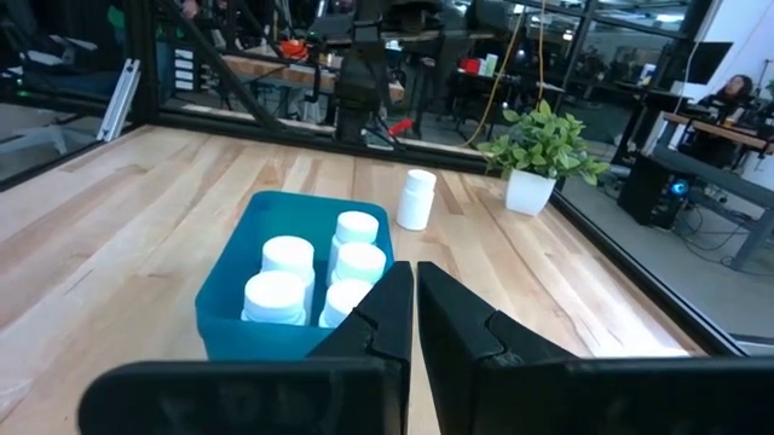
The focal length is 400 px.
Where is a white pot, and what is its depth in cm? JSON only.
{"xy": [530, 187], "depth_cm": 58.6}
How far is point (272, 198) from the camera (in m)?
0.37
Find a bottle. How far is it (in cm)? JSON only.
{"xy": [417, 195], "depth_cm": 48.1}
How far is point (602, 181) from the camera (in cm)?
367.6
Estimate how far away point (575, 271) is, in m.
0.48
